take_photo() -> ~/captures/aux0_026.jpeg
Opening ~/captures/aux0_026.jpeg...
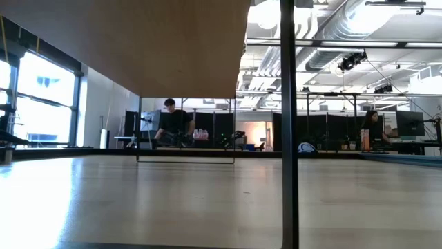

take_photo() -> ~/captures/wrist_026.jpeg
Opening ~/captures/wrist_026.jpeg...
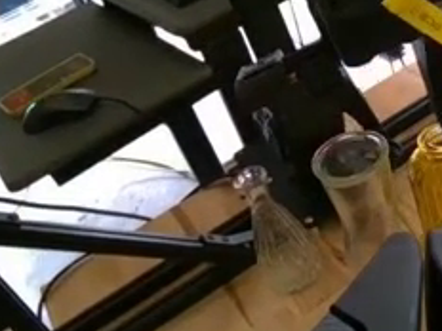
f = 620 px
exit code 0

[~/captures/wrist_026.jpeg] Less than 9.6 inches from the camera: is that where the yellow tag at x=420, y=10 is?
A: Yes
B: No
B
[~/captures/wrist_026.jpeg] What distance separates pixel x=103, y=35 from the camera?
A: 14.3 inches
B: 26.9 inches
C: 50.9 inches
C
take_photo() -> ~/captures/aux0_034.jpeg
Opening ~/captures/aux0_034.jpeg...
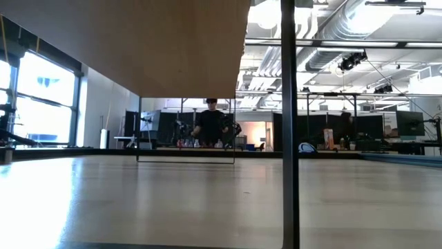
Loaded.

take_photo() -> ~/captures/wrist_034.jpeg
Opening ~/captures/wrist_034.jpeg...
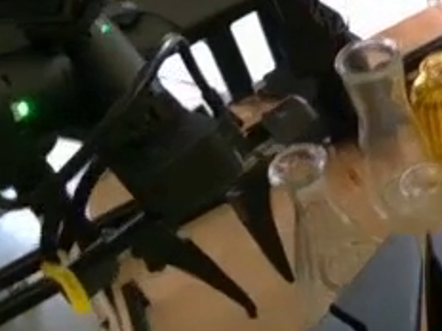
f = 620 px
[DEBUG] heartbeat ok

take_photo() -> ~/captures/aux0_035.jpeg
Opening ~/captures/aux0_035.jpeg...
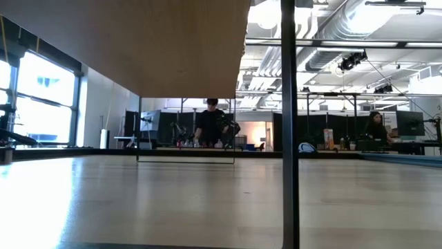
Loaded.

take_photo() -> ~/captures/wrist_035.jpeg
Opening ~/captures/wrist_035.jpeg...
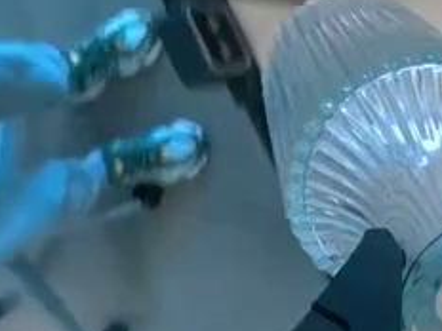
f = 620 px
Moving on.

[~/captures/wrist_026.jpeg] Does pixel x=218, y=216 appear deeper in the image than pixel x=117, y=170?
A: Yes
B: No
B
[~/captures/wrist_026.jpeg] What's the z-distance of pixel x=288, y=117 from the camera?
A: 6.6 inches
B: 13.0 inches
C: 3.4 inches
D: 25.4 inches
D
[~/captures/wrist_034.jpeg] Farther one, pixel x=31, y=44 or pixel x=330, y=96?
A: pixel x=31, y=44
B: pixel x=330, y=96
B
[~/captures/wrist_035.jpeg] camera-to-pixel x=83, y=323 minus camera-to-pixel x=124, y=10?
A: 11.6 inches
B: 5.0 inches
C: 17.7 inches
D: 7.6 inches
A
